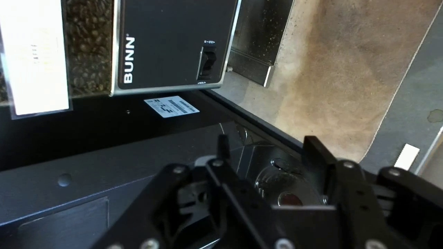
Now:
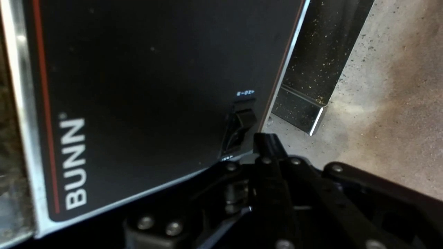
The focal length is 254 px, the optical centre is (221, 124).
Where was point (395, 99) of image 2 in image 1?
[309, 56]
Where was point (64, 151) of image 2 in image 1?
[126, 51]
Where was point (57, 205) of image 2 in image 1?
[121, 78]
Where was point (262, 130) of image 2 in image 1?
[223, 70]
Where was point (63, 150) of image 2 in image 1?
[126, 51]
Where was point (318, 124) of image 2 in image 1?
[269, 79]
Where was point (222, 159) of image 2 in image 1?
[198, 82]
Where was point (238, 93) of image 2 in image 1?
[204, 41]
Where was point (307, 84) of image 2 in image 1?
[261, 53]
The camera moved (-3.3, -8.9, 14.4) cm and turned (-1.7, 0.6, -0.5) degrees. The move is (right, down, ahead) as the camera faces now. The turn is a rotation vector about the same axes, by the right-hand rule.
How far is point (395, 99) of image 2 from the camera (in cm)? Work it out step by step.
In image 1: (309, 56)
Lens distortion: small
With the camera's turn undone = (309, 56) rotated by (1.7, -0.6, 0.5) degrees = (307, 49)
Disparity in x = 307 − 395 = -88 px
Pixels from centre = 307 − 221 = 86 px
Depth = (focal length × move right − pixels from centre × move ahead) ÷ disparity = (254 × (-3.3) − 86 × 14.4) ÷ (-88) = (-838.2 − 1238.4) ÷ (-88) = -2076.6 ÷ (-88) = 23.6 cm
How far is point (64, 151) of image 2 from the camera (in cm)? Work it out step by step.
In image 1: (126, 51)
Lens distortion: small
With the camera's turn undone = (126, 51) rotated by (1.7, -0.6, 0.5) degrees = (123, 42)
Disparity in y = 42 − 151 = -109 px
Pixels from centre = 42 − 124 = -82 px
Depth = (focal length × move down − pixels from centre × move ahead) ÷ disparity = (254 × (-8.9) − (-82) × 14.4) ÷ (-109) = (-2260.6 − (-1180.8)) ÷ (-109) = -1079.8 ÷ (-109) = 9.9 cm
